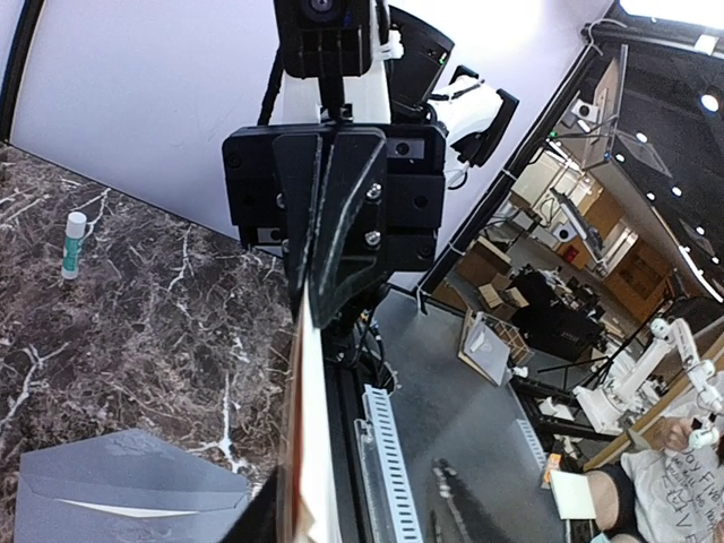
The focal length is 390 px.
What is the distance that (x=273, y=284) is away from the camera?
25.76 inches

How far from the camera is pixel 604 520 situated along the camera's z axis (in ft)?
2.137

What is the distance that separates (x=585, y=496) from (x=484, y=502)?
27.6cm

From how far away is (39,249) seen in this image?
1.331ft

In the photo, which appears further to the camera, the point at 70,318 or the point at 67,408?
the point at 70,318

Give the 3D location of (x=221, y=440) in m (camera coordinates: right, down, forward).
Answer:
(-0.139, 0.177, 0.370)

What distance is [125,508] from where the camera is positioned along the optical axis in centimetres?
25.2

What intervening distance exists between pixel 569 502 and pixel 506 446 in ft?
0.549

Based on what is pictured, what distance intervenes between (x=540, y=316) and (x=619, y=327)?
144.5 cm

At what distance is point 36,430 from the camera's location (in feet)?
0.831

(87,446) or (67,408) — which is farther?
(67,408)

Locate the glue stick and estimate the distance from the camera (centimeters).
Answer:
(74, 244), 38.2 centimeters

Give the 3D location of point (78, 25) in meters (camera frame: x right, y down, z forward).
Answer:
(-0.505, -0.457, 0.488)

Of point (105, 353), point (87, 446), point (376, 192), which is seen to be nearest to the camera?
point (376, 192)

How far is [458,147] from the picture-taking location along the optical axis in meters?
0.486

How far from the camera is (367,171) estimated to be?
0.458ft

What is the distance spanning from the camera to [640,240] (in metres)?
4.050

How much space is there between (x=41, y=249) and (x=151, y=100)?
34.6 centimetres
